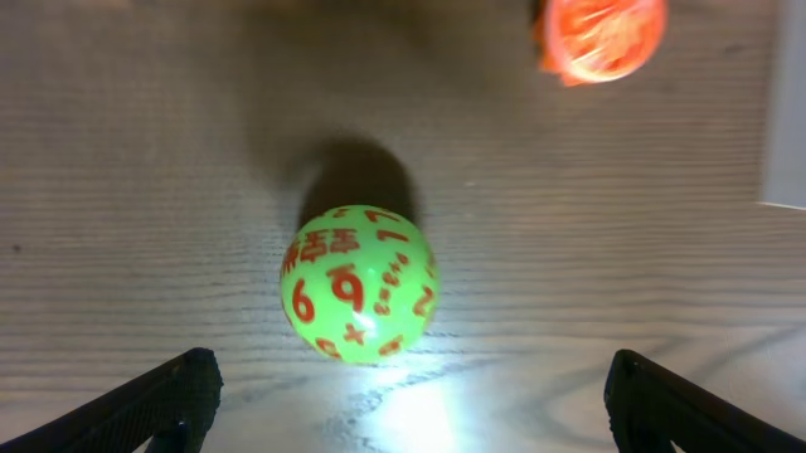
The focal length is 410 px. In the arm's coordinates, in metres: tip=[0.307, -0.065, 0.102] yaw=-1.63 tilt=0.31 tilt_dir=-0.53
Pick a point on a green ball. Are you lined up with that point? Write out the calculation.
Green ball: pixel (359, 272)
Going straight down, the gripper lands at: (382, 296)
Gap right in the image ≈ -0.008 m
Gap up in the image ≈ 0.009 m
Image right, in the arm's axes = (cos(yaw), sin(yaw)) = (cos(-1.63), sin(-1.63)) = (-0.059, -0.998)
Image up, in the arm's axes = (-sin(yaw), cos(yaw)) = (0.998, -0.059)
Move = gap right · image right + gap up · image up = -0.008 · (-0.059, -0.998) + 0.009 · (0.998, -0.059) = (0.009, 0.007) m
Goal = tip + move = (0.307, -0.065) + (0.009, 0.007) = (0.316, -0.058) m
Length of the move = √(0.009² + 0.007²) = 0.011 m
Lined up (within 0.02 m)? 0.011 < 0.02, so yes
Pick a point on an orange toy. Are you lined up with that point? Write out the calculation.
Orange toy: pixel (600, 35)
Going straight down, the gripper lands at: (382, 296)
Gap right in the image ≈ 0.098 m
Gap up in the image ≈ 0.102 m
Image right, in the arm's axes = (cos(yaw), sin(yaw)) = (cos(-1.63), sin(-1.63)) = (-0.059, -0.998)
Image up, in the arm's axes = (-sin(yaw), cos(yaw)) = (0.998, -0.059)
Move = gap right · image right + gap up · image up = 0.098 · (-0.059, -0.998) + 0.102 · (0.998, -0.059) = (0.096, -0.104) m
Goal = tip + move = (0.307, -0.065) + (0.096, -0.104) = (0.403, -0.169) m
Length of the move = √(0.096² + (-0.104)²) = 0.142 m
Lined up (within 0.02 m)? 0.142 ≥ 0.02, so no
